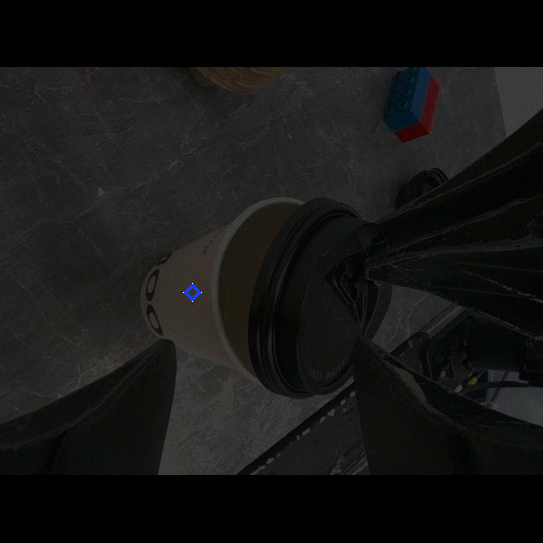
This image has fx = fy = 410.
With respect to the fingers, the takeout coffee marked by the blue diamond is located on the left.
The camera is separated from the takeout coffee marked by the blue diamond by 0.184 m.
